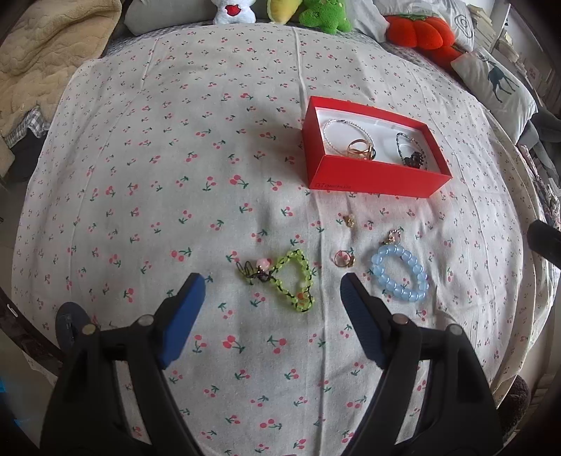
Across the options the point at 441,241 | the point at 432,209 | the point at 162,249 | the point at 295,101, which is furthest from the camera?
the point at 295,101

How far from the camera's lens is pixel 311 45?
32.1cm

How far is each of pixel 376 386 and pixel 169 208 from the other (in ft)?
0.863

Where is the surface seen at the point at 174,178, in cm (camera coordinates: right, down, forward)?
(-10.2, -4.5, 20.9)

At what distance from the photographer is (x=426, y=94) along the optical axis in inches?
13.25

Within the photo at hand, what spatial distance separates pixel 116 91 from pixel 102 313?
40.6cm

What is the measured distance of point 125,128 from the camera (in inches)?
9.48

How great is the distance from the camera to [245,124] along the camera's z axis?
24.9cm

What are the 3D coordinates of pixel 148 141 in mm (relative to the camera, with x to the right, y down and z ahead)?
(-158, -102, 231)

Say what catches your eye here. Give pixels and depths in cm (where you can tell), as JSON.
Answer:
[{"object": "green beaded bracelet", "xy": [292, 280]}, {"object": "tiny gold earring", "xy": [348, 220], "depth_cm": 21.6}, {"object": "red box", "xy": [371, 177], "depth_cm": 20.3}, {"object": "small gold ring", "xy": [344, 259]}, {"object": "blue bead bracelet", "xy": [400, 272]}]

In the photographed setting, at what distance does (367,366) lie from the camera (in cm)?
14.6

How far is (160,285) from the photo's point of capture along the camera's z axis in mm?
168

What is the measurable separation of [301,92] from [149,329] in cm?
33.4

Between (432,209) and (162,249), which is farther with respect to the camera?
(432,209)

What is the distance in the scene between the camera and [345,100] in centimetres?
27.8

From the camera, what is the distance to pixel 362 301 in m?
0.086

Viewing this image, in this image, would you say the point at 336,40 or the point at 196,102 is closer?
the point at 196,102

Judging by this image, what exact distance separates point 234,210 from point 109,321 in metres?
0.172
